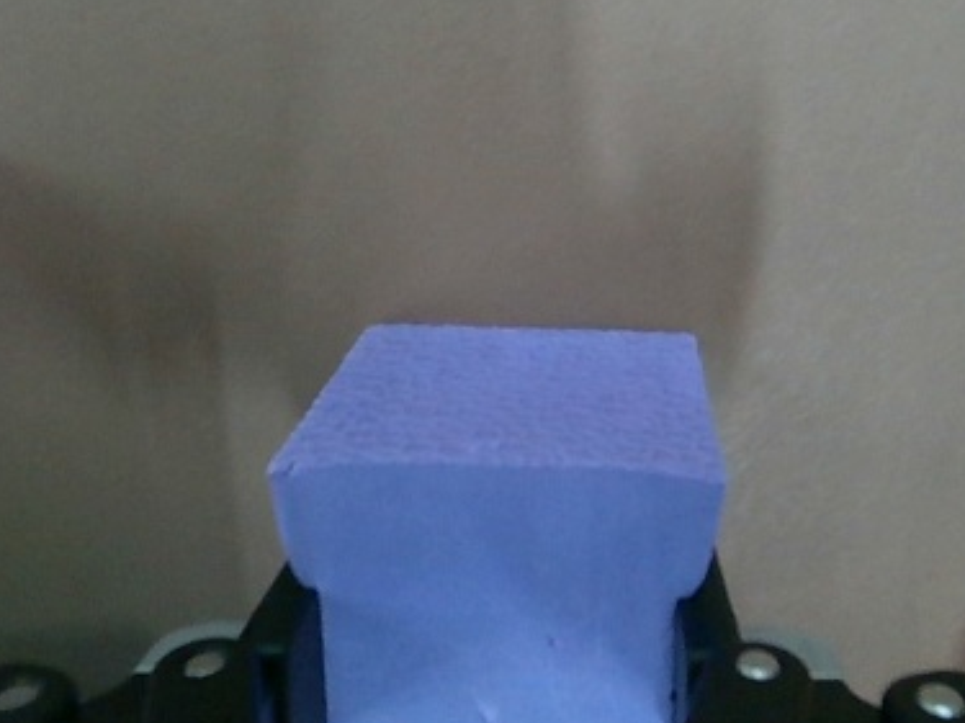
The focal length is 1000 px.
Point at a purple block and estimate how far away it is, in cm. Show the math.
Location: (500, 495)
Edge pixels: (310, 585), (696, 585)
Size in pixels = 696 - 310 = 386 px
True size ≈ 5.2 cm
Depth = focal length × true size / size in pixels = 1000 × 5.2 / 386 = 13.5 cm
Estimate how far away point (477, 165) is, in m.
0.179
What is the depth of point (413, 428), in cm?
13.9
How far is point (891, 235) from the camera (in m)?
0.181
